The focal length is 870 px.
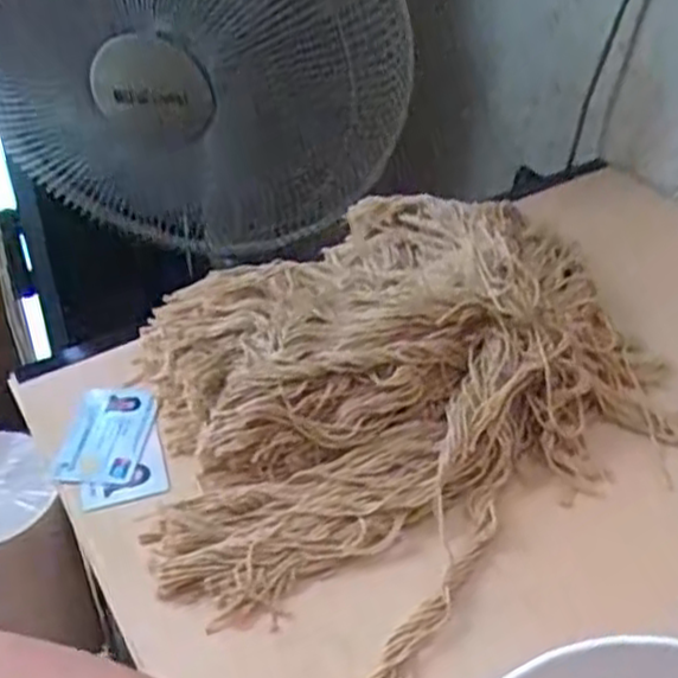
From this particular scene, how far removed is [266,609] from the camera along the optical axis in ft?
1.546

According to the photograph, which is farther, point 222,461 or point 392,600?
point 222,461

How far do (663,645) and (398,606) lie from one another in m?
0.191

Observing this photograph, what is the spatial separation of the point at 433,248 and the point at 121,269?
564 mm

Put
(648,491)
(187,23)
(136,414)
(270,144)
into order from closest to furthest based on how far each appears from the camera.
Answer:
1. (648,491)
2. (136,414)
3. (187,23)
4. (270,144)

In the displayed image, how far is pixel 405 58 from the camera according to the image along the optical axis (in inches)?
32.80

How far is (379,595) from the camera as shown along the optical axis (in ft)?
1.562

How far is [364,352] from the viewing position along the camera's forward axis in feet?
1.844

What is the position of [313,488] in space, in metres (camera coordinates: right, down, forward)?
(-0.015, 0.091, 0.523)

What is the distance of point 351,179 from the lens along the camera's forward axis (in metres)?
0.995

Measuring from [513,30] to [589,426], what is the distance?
1.762 ft

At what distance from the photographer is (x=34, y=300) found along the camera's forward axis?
119.8 centimetres

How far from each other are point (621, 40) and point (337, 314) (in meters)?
0.443

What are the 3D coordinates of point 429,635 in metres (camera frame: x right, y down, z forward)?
(0.048, 0.158, 0.456)

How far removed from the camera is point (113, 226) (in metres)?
1.016

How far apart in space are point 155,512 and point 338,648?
0.142 m

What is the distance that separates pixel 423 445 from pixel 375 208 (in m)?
0.238

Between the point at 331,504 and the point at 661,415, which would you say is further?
the point at 661,415

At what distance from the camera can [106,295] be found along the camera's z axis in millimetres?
1186

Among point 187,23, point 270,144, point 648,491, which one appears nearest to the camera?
point 648,491

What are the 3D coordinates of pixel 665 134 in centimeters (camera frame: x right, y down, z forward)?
(30.6, -19.2, 82.0)

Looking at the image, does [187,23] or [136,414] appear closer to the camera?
[136,414]

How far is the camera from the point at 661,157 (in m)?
0.828
